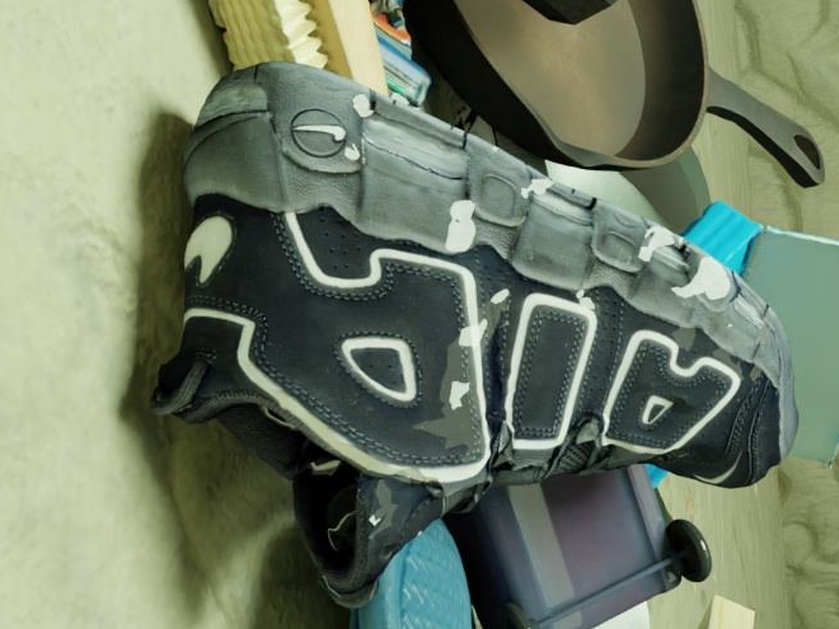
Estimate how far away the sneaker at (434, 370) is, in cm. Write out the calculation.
Edge pixels: (157, 374), (793, 378)
Physical size across the view ≈ 21.8 cm
Size in the image = √((793 − 157)² + (378 − 374)²) = 636 px
Focal length ≈ 1170 px
Distance from the camera = focal length × physical size / size in the image = 1170 × 21.8 / 636 = 40.1 cm
